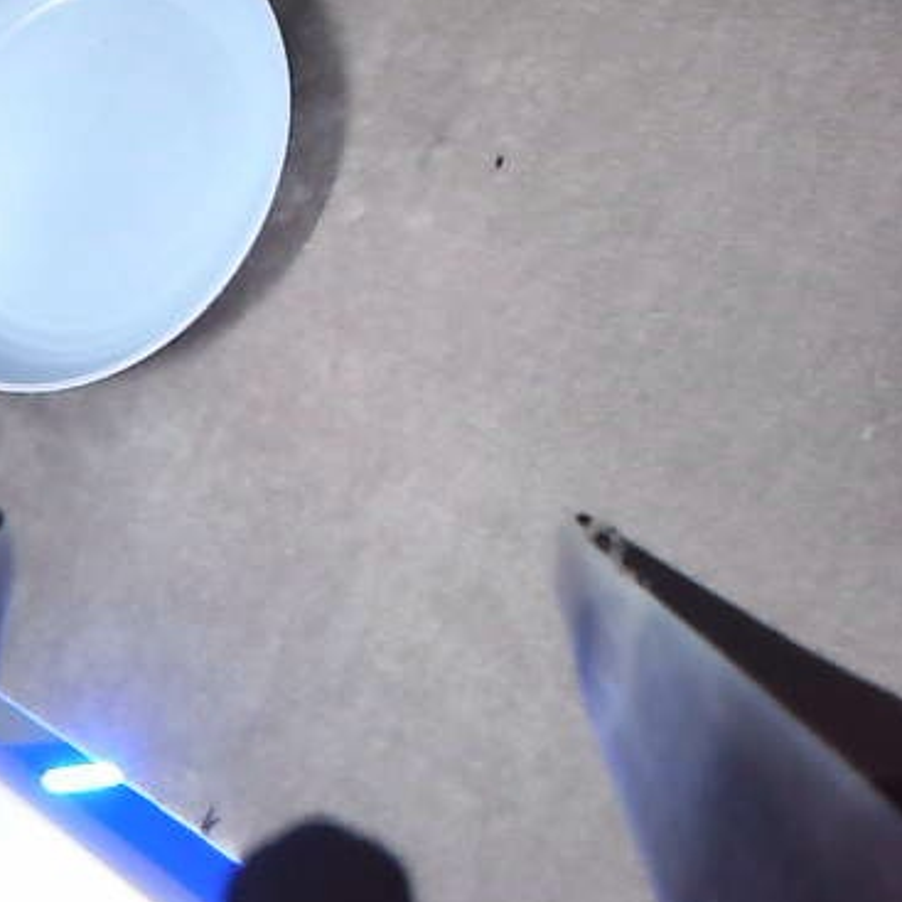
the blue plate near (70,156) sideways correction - Left by 9.6 centimeters
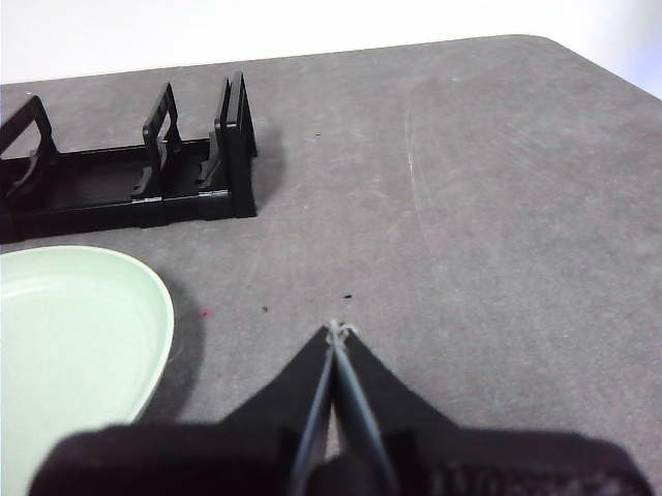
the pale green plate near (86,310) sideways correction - Left by 16.0 centimeters
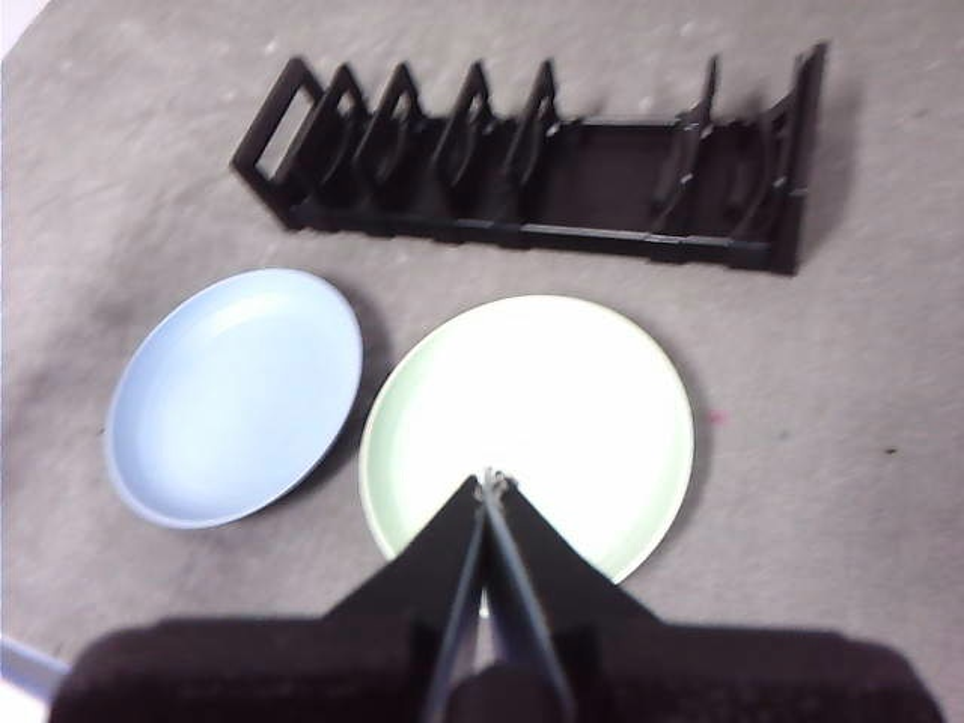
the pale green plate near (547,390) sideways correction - Right by 3.5 centimeters
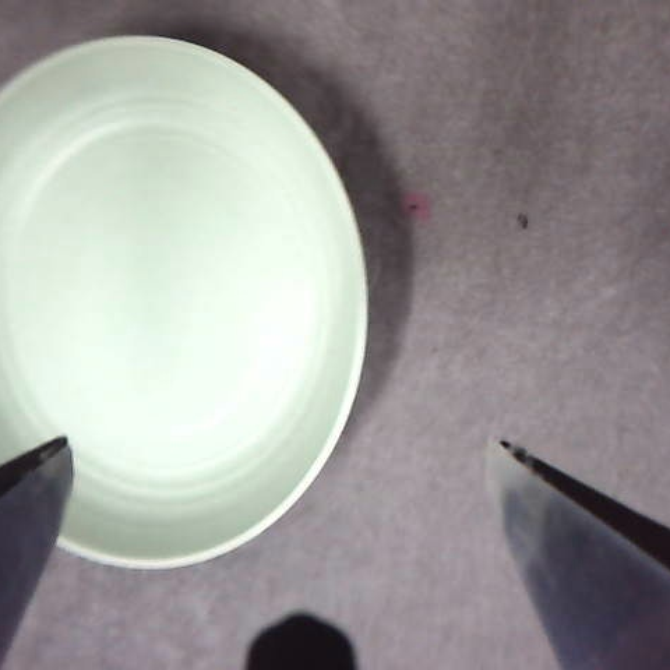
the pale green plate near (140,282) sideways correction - Left by 6.5 centimeters
